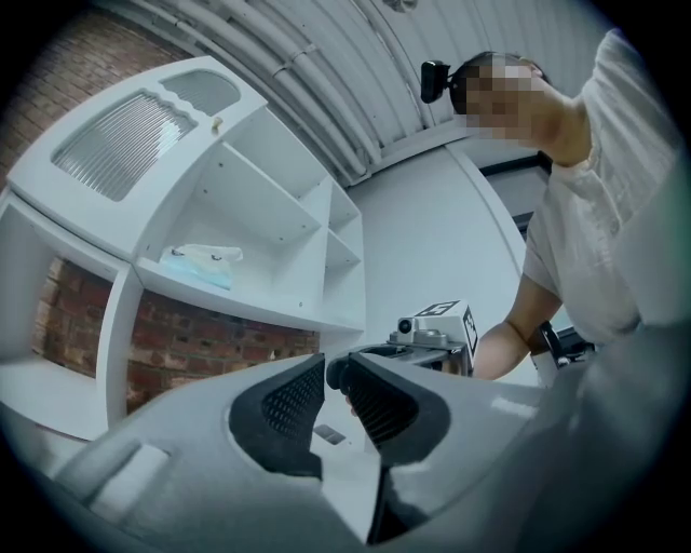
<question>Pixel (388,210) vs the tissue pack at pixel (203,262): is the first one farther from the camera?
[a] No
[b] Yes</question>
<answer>[b]</answer>
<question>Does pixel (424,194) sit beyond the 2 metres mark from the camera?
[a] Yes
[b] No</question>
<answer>[b]</answer>
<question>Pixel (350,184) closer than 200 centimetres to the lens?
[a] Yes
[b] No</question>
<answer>[a]</answer>
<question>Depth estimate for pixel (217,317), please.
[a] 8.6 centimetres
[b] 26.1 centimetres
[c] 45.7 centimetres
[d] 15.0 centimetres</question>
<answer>[c]</answer>
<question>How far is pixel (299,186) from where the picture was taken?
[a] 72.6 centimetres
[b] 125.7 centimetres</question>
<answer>[a]</answer>
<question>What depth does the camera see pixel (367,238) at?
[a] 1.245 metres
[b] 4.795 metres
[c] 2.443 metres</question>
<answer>[a]</answer>
